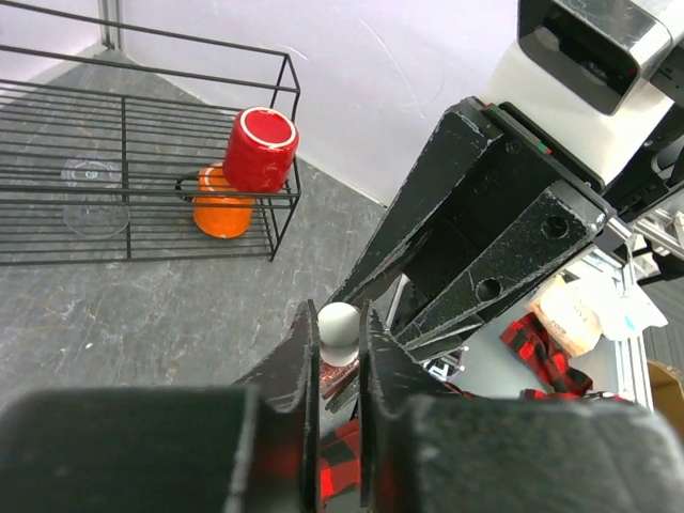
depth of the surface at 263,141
50.9 cm
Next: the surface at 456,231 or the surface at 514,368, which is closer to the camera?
the surface at 456,231
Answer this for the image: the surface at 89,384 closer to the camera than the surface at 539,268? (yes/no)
no
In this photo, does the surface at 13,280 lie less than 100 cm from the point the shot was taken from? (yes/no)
yes
